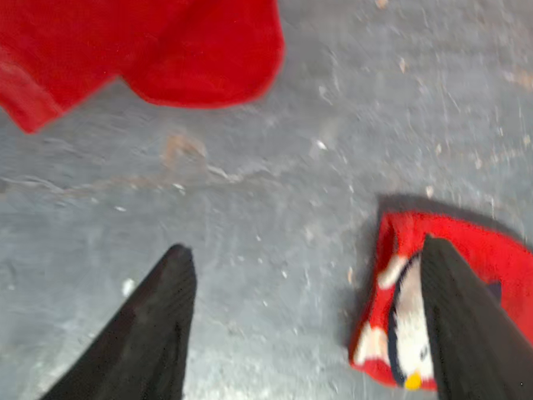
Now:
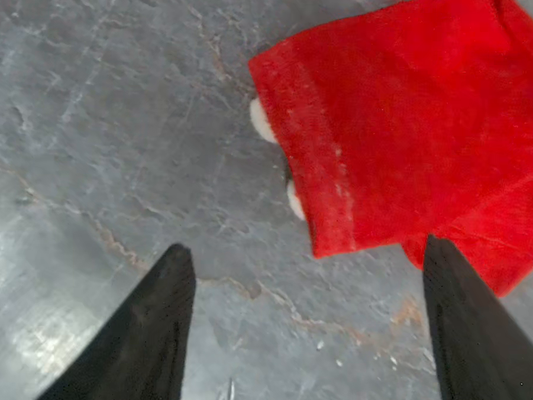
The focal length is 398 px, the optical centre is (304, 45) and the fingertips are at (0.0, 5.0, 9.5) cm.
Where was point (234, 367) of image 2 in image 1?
[8, 250]
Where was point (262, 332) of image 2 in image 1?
[25, 215]
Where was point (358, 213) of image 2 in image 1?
[40, 79]
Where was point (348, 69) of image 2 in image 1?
out of view
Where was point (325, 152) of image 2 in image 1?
out of view
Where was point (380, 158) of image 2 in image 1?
[33, 26]
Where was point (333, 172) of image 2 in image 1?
out of view
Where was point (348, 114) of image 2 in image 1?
out of view
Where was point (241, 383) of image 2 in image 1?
[22, 260]
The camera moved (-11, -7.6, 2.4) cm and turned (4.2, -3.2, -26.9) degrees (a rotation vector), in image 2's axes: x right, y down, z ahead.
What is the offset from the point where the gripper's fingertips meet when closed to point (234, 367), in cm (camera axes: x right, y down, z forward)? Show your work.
In image 1: (8, 250)
Lens distortion: small
Corrected for the turn = (8, 250) rotated by (-4.2, 3.2, 26.9) degrees = (-32, 126)
Disparity in x = -32 - 234 = -266 px
Pixels from centre = -32 - 304 = -336 px
Depth = (focal length * move right - pixels from centre * move ahead) / disparity = (398 * (-11) - (-336) * 2.4) / (-266) = (-4378 - (-806.4)) / (-266) = -3571.6 / (-266) = 13.4 cm
Right of the camera ≈ -2.4 cm
Down from the camera ≈ 10.2 cm
Offset = (right, down, depth) - fingertips = (-2.4, 10.2, 13.4) - (0.0, 5.0, 9.5) = (-2.4, 5.2, 3.9) cm
Between the fingers? no
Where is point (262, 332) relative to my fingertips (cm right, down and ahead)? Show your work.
In image 1: (25, 215)
Lens distortion: small
Corrected for the turn = (25, 215) rotated by (-4.2, 3.2, 26.9) degrees = (-1, 103)
Disparity in x = -1 - 262 = -263 px
Pixels from centre = -1 - 304 = -305 px
Depth = (focal length * move right - pixels from centre * move ahead) / disparity = (398 * (-11) - (-305) * 2.4) / (-263) = (-4378 - (-732)) / (-263) = -3646 / (-263) = 13.9 cm
Right of the camera ≈ -1.5 cm
Down from the camera ≈ 9.4 cm
Offset = (right, down, depth) - fingertips = (-1.5, 9.4, 13.9) - (0.0, 5.0, 9.5) = (-1.5, 4.4, 4.4) cm
Between the fingers? no
